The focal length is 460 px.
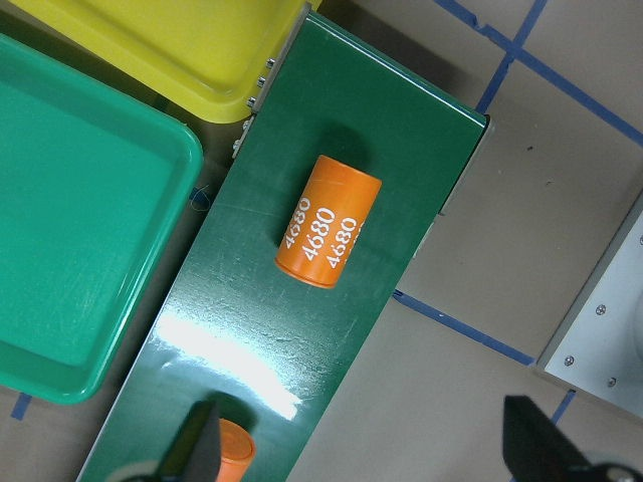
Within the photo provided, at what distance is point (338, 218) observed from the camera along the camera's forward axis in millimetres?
304

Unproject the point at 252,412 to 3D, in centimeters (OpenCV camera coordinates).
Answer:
(-5.8, 13.6, 36.1)

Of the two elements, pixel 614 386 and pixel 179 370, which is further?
pixel 614 386

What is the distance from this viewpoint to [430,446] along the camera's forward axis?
18.77 inches

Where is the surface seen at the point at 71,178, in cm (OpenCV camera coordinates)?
(-20.2, -4.7, 36.7)

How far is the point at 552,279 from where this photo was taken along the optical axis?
0.458m

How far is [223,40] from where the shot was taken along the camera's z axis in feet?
1.189

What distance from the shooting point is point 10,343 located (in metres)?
0.387

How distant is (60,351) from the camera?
1.297ft

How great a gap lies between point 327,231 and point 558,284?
11.08 inches

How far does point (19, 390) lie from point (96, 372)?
0.062 meters

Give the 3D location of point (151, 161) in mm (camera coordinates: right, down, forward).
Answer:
(-142, -62, 374)

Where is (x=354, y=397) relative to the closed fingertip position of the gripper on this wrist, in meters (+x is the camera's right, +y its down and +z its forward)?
(0.015, 0.094, 0.291)

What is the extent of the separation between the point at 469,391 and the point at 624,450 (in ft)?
0.707

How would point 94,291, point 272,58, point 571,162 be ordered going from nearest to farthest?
point 272,58 < point 94,291 < point 571,162

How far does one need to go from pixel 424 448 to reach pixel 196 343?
27.4 cm

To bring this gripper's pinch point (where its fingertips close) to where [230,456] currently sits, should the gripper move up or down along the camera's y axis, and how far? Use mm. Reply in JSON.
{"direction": "down", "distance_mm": 97}

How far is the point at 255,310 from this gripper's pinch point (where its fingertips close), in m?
0.195

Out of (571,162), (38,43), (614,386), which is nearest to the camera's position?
(38,43)

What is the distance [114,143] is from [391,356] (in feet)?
1.014

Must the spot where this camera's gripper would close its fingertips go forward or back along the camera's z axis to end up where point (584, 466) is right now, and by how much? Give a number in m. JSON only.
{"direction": "back", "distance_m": 0.049}

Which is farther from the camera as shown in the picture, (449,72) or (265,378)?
(449,72)

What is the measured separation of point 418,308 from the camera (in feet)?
1.445

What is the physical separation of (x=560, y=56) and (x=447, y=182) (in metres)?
0.181

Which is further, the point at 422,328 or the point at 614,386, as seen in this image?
the point at 614,386

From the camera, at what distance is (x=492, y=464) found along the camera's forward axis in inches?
19.47

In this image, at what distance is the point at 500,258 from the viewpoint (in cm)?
44.4
